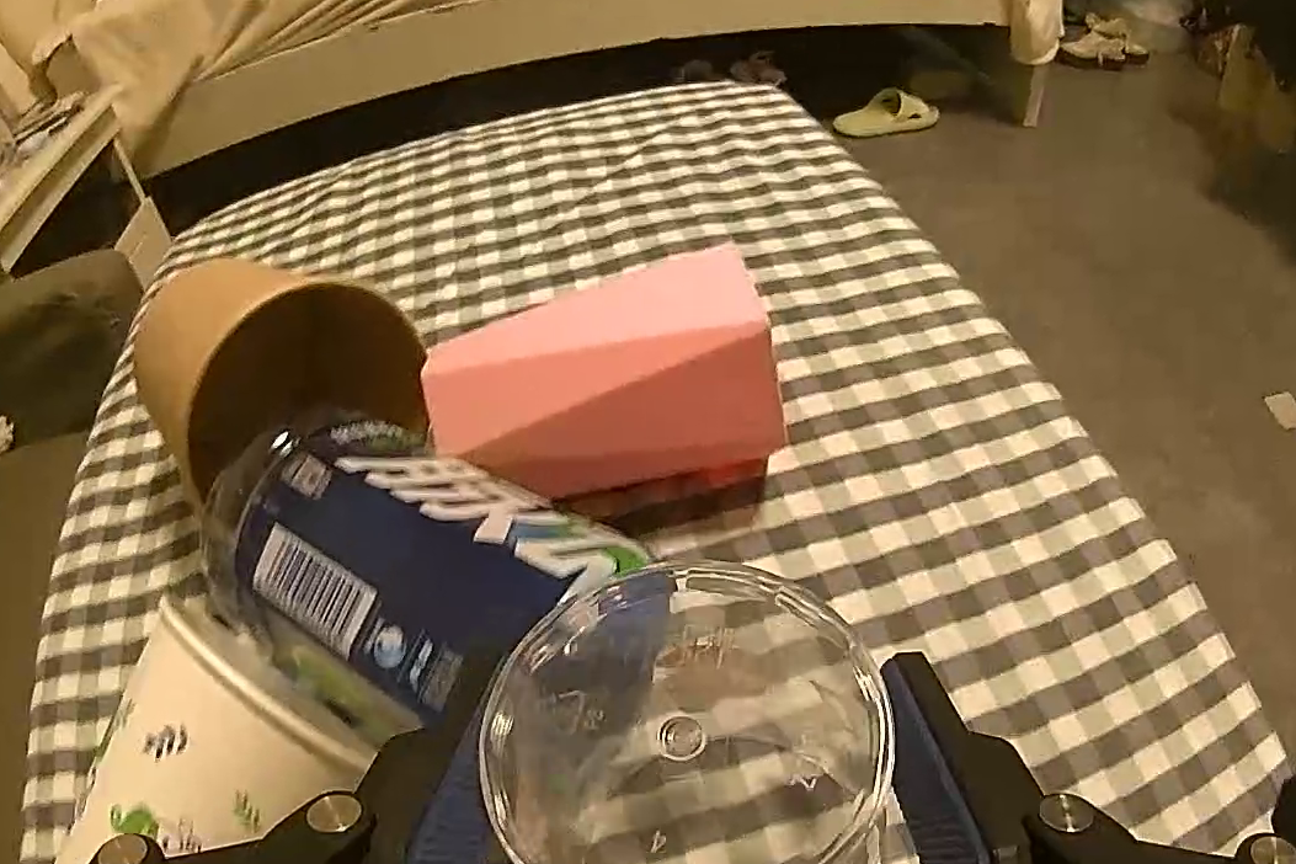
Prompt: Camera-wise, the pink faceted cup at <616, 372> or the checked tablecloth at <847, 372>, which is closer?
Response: the pink faceted cup

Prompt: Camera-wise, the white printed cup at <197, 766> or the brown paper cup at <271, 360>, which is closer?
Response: the white printed cup

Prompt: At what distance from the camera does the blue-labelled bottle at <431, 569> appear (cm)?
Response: 14.4 cm

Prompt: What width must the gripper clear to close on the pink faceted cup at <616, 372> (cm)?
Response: 9.4 cm

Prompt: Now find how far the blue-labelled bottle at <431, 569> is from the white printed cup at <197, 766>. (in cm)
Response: 6.7 cm

